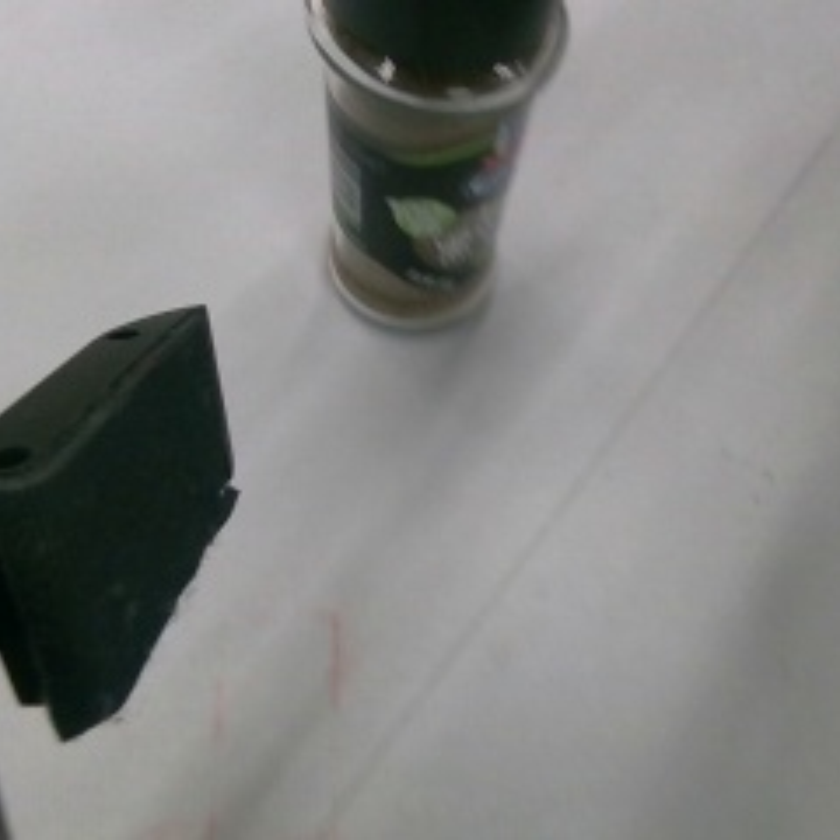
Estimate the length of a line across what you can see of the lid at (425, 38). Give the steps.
Actual size ≈ 3.0 cm
Endpoints: (348, 38), (544, 38)
Apparent size = 544 − 348 = 196 px
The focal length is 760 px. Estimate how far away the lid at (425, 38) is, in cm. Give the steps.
Depth = focal length × actual size ÷ apparent size = 760 × 3.0 ÷ 196 = 11.6 cm
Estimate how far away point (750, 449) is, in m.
0.19
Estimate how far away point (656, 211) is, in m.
0.21
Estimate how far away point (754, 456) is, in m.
0.19
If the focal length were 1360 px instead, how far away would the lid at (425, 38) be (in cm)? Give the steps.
Depth = focal length × actual size ÷ apparent size = 1360 × 3.0 ÷ 196 = 20.8 cm
